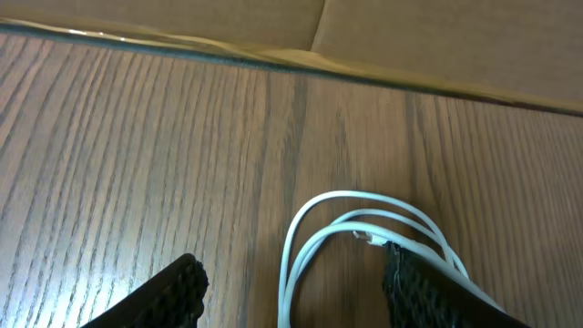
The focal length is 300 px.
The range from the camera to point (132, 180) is 15 centimeters.
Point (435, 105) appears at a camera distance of 19 centimeters.
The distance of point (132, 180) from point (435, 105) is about 18 centimeters.
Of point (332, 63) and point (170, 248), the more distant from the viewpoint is point (332, 63).
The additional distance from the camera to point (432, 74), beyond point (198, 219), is 4 centimeters.
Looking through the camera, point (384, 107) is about 18 centimeters away.
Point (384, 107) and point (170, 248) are 14 centimeters apart.
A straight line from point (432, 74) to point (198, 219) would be 17 centimeters long.
